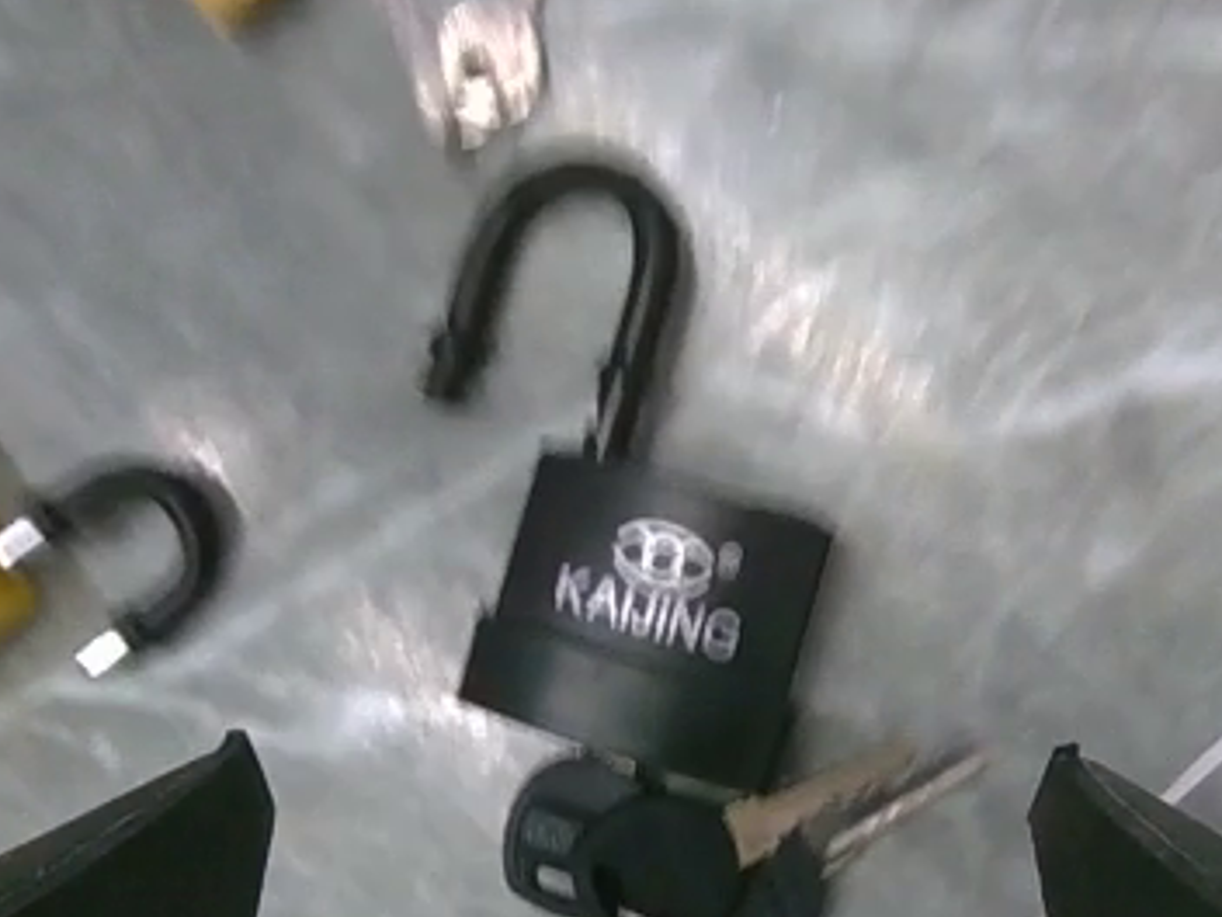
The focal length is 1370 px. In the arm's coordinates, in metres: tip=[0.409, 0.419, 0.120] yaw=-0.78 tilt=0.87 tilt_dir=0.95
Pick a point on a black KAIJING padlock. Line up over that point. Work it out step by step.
Black KAIJING padlock: pixel (647, 623)
Going straight down, the gripper lands at: (749, 720)
Gap right in the image ≈ -0.017 m
Gap up in the image ≈ 0.016 m
Image right, in the arm's axes = (cos(yaw), sin(yaw)) = (cos(-0.78), sin(-0.78)) = (0.711, -0.703)
Image up, in the arm's axes = (-sin(yaw), cos(yaw)) = (0.703, 0.711)
Move = gap right · image right + gap up · image up = -0.017 · (0.711, -0.703) + 0.016 · (0.703, 0.711) = (-0.001, 0.023) m
Goal = tip + move = (0.409, 0.419) + (-0.001, 0.023) = (0.408, 0.442) m
Length of the move = √((-0.001)² + 0.023²) = 0.023 m
Lined up already (within 0.02 m)? 0.023 ≥ 0.02, so no
